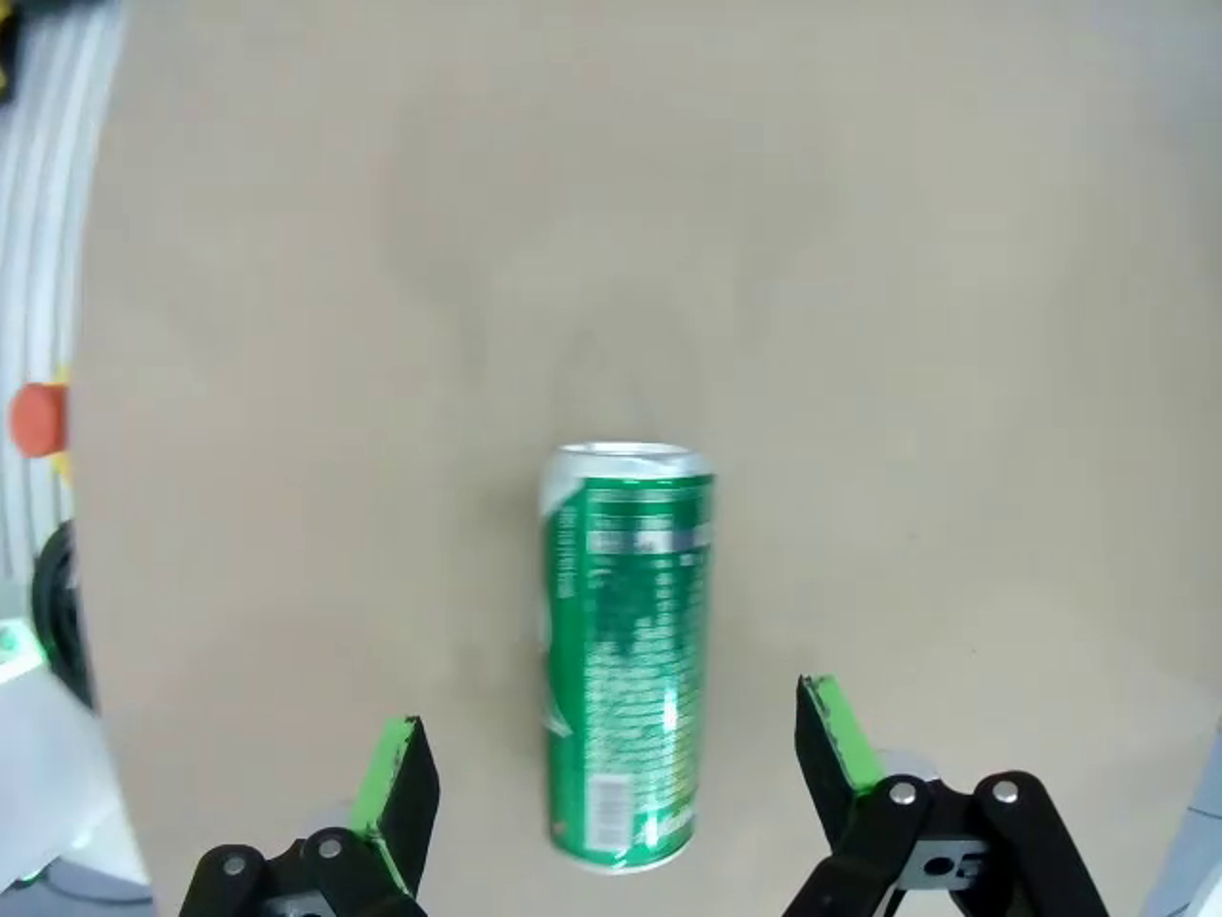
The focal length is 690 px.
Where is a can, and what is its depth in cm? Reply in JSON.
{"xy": [625, 507], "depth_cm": 18.8}
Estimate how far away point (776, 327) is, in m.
0.233
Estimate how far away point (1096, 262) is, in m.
0.236
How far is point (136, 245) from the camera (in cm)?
21.6
